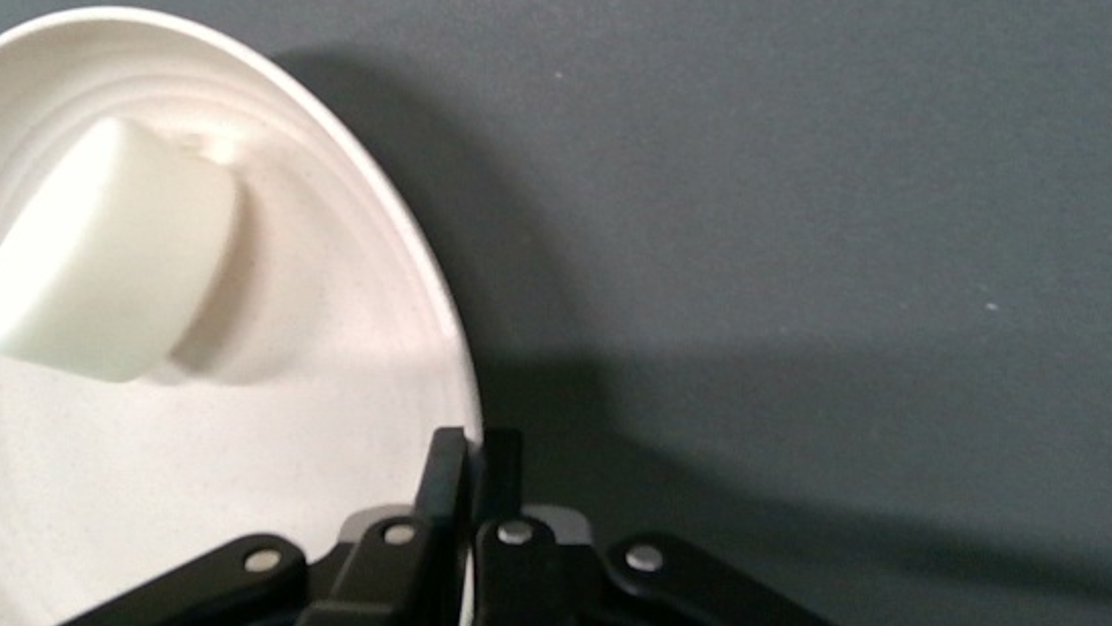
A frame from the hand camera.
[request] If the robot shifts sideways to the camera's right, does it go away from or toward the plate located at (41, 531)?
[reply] Away from.
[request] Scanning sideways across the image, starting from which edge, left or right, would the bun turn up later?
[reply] Right.
